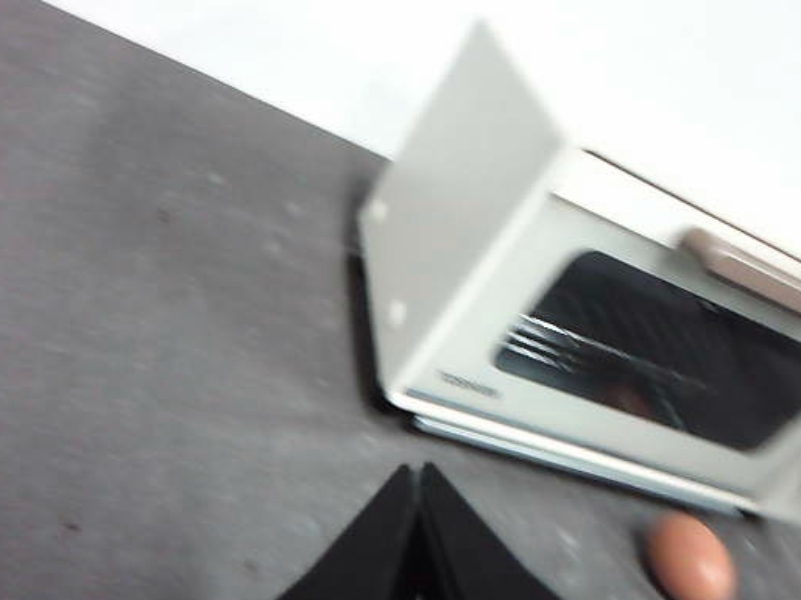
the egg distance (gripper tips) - 0.36 meters
